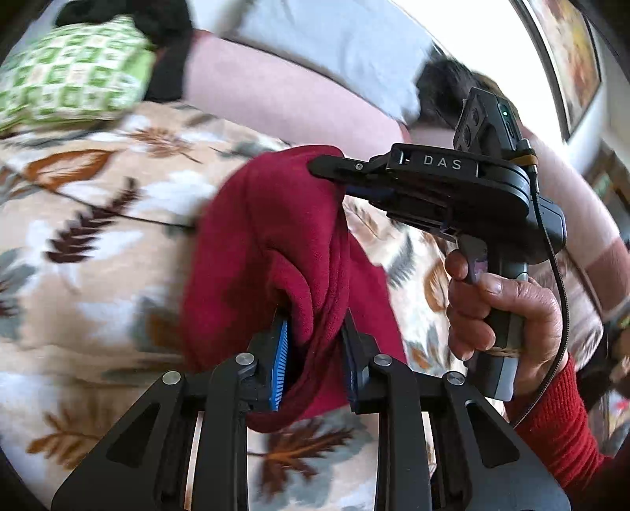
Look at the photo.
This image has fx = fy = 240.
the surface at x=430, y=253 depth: 58 cm
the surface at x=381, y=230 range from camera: 51 cm
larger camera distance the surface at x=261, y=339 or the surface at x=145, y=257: The surface at x=145, y=257
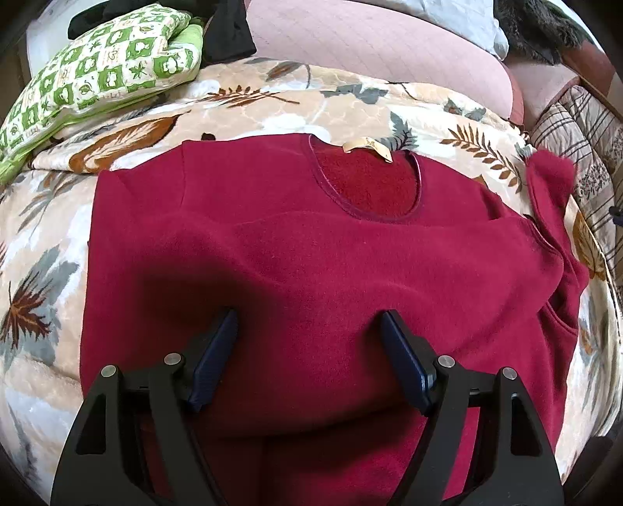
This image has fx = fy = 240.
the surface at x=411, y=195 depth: 19 cm
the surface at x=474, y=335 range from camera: 11 cm
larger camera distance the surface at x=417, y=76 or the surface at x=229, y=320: The surface at x=417, y=76
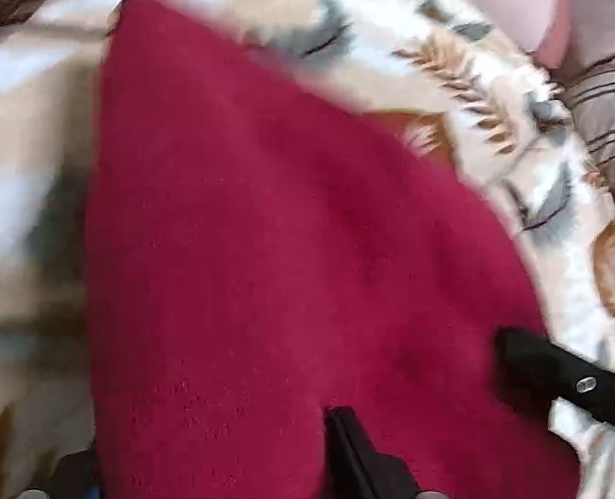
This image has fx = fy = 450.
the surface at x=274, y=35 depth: 29 cm
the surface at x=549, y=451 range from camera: 14 cm
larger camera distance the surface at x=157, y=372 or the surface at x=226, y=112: The surface at x=226, y=112
